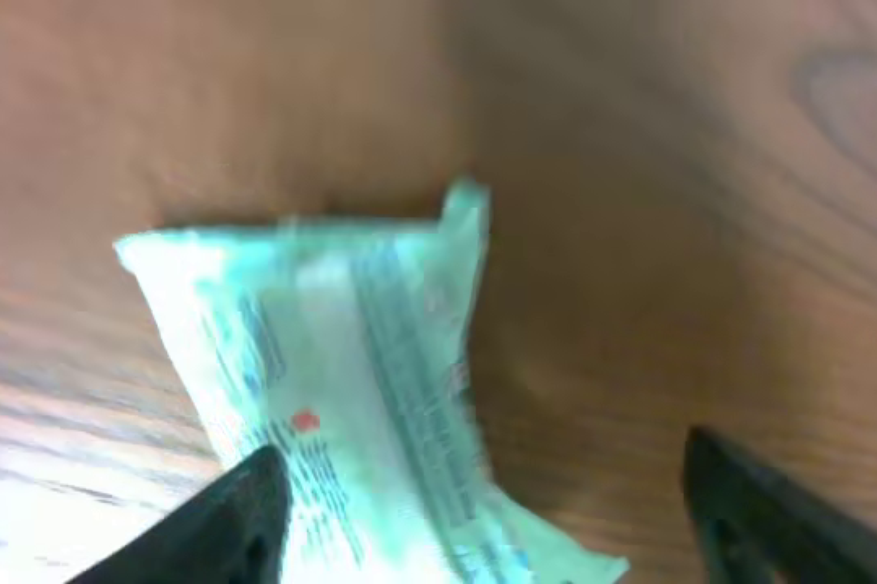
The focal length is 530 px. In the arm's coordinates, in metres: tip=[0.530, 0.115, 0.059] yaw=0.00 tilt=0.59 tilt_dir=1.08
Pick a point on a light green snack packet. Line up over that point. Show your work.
Light green snack packet: at (311, 310)
Spot straight below the gripper: (420, 437)
Gap right in the picture ≈ -0.028 m
Gap up in the picture ≈ 0.032 m
Picture right, in the arm's axes = (cos(yaw), sin(yaw)) = (cos(0.00), sin(0.00)) = (1.000, 0.000)
Picture up, in the arm's axes = (-sin(yaw), cos(yaw)) = (0.000, 1.000)
Move = gap right × picture right + gap up × picture up = -0.028 × (1.000, 0.000) + 0.032 × (0.000, 1.000) = (-0.028, 0.032) m
Goal = tip + move = (0.530, 0.115) + (-0.028, 0.032) = (0.502, 0.147) m
Distance to move = √((-0.028)² + 0.032²) = 0.043 m
Lined up before moving (within 0.02 m)? 0.043 ≥ 0.02, so no
